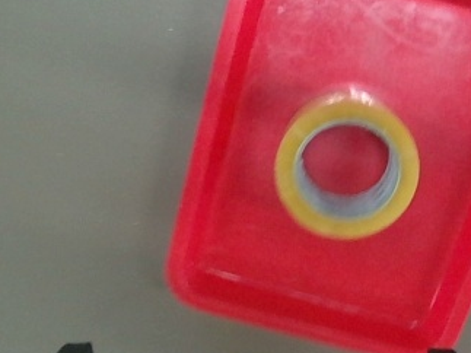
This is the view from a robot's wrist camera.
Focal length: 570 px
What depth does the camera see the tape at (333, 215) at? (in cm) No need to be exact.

46 cm

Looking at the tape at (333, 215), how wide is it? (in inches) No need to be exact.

4 in

